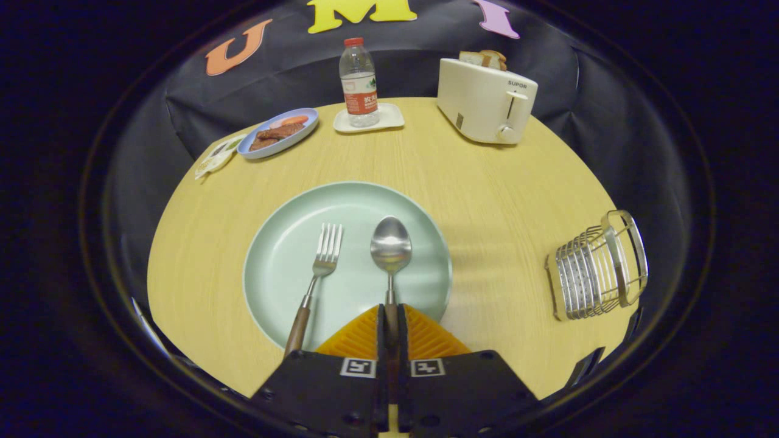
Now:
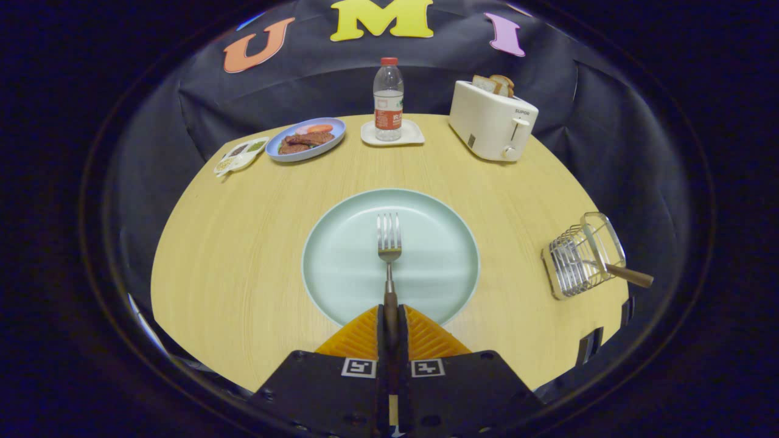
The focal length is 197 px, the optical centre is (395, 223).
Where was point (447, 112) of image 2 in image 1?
[434, 94]
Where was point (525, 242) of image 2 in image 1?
[525, 246]
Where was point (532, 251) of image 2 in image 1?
[533, 257]
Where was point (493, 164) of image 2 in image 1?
[487, 147]
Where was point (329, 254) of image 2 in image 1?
[279, 263]
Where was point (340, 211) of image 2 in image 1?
[291, 212]
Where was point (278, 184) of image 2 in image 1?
[246, 184]
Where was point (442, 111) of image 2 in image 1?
[430, 94]
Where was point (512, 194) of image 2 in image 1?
[510, 184]
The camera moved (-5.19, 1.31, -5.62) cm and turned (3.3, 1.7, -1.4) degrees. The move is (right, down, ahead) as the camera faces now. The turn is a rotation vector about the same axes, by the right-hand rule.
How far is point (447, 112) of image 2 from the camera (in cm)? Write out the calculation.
Same point in image 1: (434, 94)
Lens distortion: too large to triangulate
Depth by eye ≈ 60.0 cm
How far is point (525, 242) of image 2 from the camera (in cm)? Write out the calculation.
Same point in image 1: (525, 246)
Lens distortion: too large to triangulate
Depth by eye ≈ 25.2 cm
